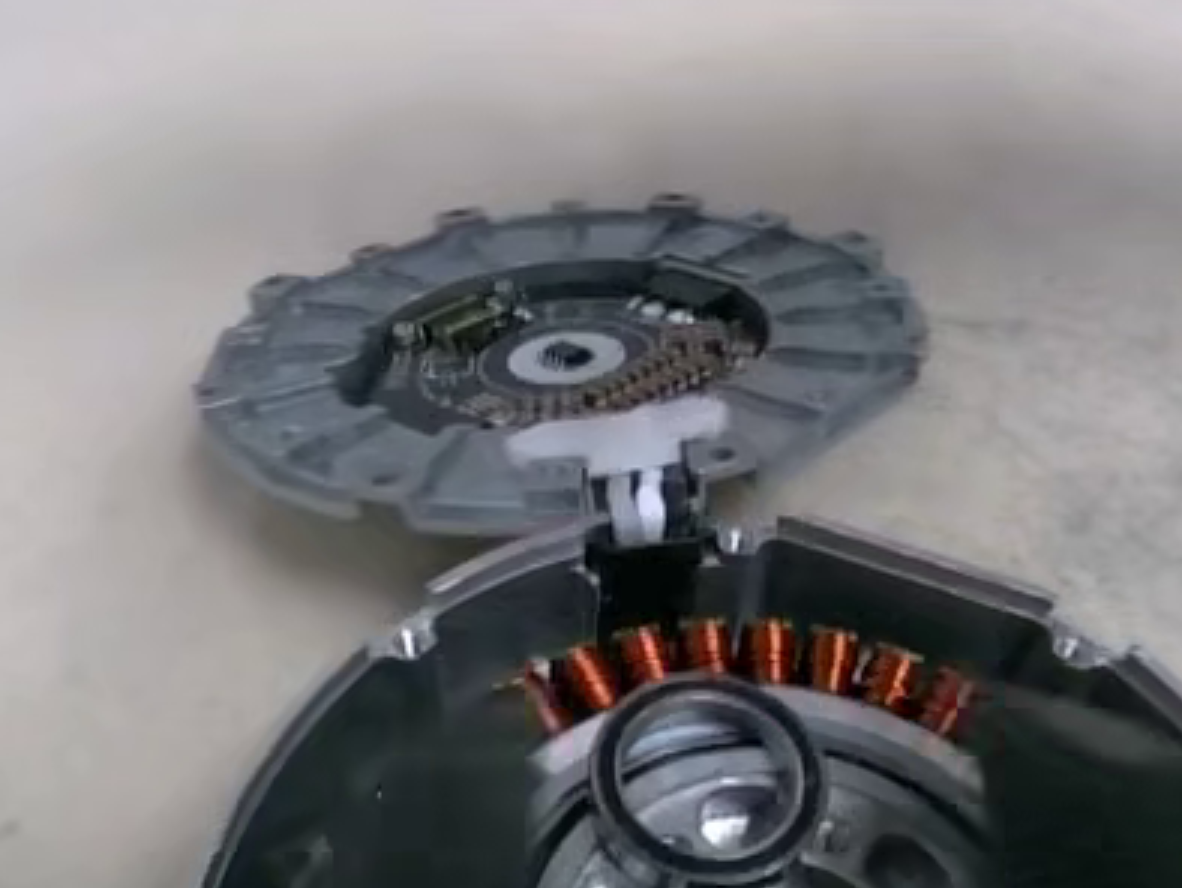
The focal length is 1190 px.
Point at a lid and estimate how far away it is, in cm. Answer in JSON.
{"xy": [484, 370], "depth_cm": 15.5}
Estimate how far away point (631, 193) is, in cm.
20.0
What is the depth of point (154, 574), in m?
0.145
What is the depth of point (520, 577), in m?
0.118
